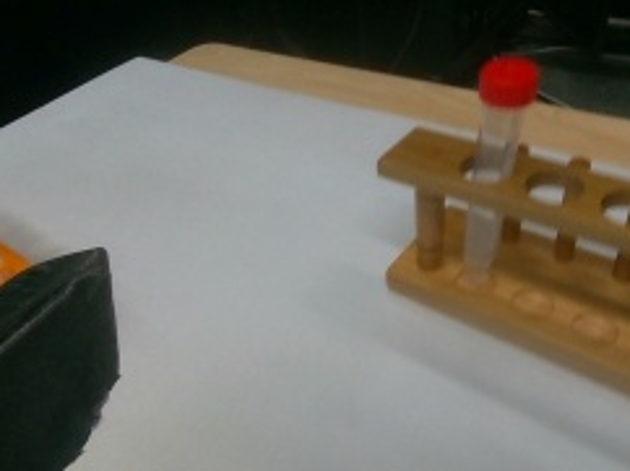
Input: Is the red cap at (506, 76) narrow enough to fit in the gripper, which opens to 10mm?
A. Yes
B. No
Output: B
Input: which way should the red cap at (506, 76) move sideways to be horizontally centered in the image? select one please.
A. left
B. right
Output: A
